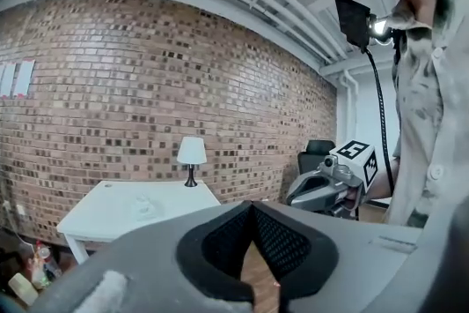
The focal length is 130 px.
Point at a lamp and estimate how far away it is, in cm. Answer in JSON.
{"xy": [191, 154], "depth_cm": 85.3}
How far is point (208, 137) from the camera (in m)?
1.081
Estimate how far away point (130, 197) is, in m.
0.571
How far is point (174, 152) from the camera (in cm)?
93.5
